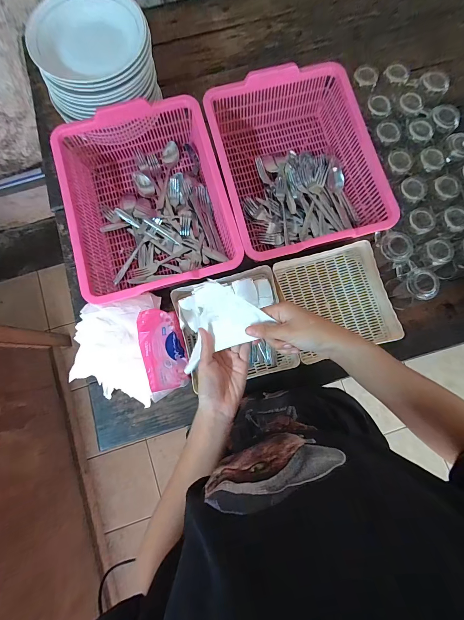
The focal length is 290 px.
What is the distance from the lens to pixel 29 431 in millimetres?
907

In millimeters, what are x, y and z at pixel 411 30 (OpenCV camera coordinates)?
(434, -674, 694)

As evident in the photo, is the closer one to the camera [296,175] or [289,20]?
[296,175]

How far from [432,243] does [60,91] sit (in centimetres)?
80.7

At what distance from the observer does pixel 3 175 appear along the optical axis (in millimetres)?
1220

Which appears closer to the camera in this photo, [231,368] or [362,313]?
[231,368]

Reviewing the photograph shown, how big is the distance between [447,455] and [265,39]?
98.6 centimetres

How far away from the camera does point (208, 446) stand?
0.352 m

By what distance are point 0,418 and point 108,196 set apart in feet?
2.314

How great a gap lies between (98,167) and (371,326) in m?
0.720

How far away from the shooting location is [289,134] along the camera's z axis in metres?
0.665

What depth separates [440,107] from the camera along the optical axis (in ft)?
2.011

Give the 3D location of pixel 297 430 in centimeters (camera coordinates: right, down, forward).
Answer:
(8.8, 16.2, 38.7)

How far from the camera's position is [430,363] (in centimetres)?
129.3

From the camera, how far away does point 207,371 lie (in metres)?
0.367

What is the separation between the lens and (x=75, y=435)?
3.611 ft

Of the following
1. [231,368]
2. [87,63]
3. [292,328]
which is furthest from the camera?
[87,63]

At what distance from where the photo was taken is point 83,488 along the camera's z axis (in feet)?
3.466

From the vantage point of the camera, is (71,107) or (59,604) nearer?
(71,107)

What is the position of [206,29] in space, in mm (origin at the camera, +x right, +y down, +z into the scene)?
(-67, -742, 760)

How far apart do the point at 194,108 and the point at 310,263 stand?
406 mm

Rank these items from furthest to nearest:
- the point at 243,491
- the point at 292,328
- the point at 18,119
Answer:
the point at 18,119 → the point at 292,328 → the point at 243,491

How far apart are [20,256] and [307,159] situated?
149.5cm
